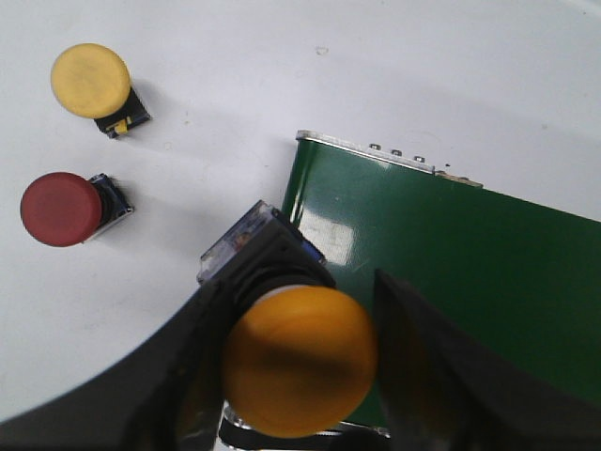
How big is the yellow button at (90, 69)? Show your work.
Physical size: about 3.8 cm
Edge pixels: (90, 43), (90, 117)
Apparent size = 117 - 43 = 74 px
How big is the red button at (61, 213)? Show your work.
Physical size: about 3.8 cm
Edge pixels: (61, 172), (61, 246)
Apparent size = 246 - 172 = 74 px
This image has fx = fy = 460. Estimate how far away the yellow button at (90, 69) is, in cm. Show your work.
Depth = focal length * physical size / apparent size = 460 * 3.8 / 74 = 23.6 cm
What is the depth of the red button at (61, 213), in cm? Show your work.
Depth = focal length * physical size / apparent size = 460 * 3.8 / 74 = 23.6 cm
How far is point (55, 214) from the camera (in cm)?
23.6
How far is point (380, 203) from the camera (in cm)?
26.6
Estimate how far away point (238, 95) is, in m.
0.323
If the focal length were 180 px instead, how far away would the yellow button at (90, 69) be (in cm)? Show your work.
Depth = focal length * physical size / apparent size = 180 * 3.8 / 74 = 9.2 cm
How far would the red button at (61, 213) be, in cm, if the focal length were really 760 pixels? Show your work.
Depth = focal length * physical size / apparent size = 760 * 3.8 / 74 = 39.0 cm
